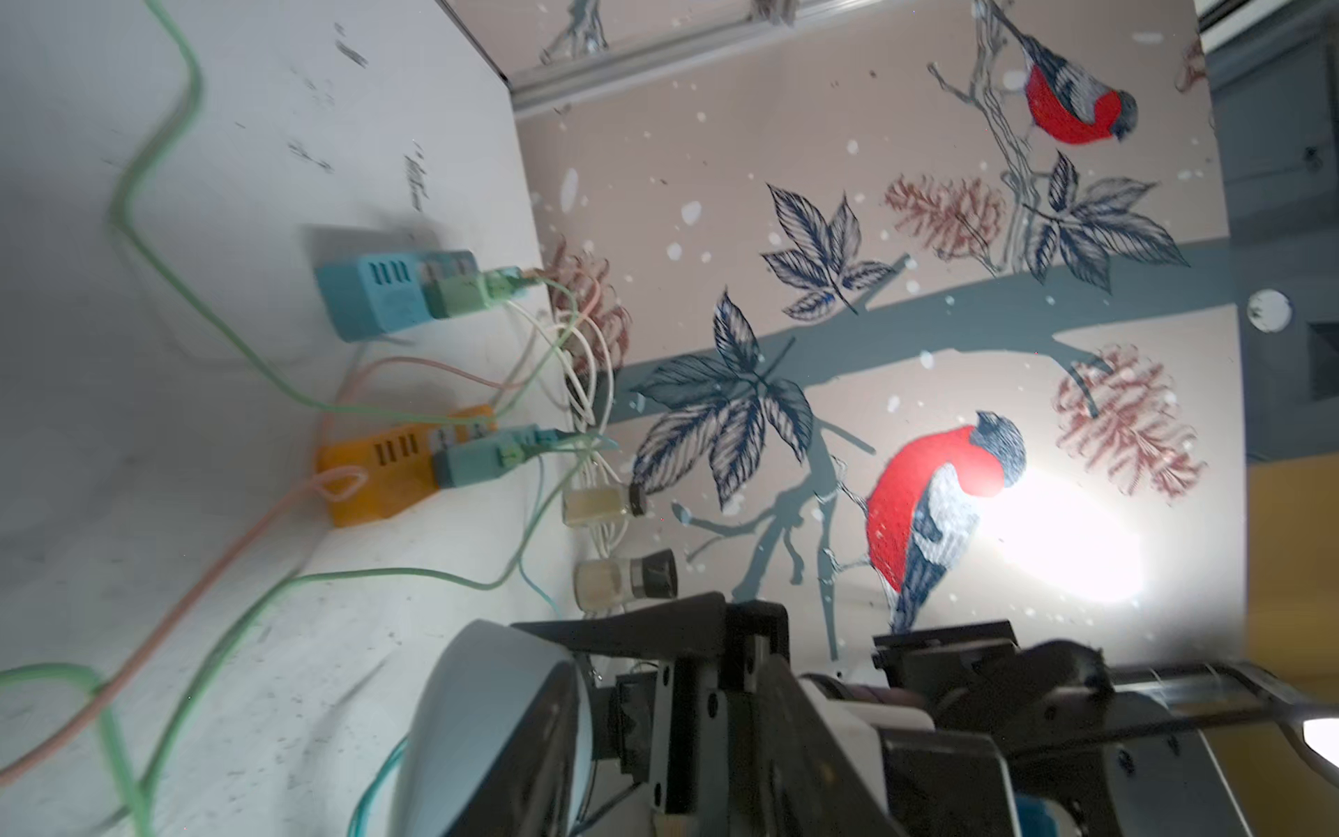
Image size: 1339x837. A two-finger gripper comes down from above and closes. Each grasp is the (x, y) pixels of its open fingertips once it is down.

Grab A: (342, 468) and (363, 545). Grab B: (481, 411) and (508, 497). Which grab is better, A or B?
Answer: B

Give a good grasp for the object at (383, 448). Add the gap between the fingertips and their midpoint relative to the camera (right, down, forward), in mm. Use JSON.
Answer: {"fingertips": [[509, 504], [510, 416]], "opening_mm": 64, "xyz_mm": [-118, 35, 356]}

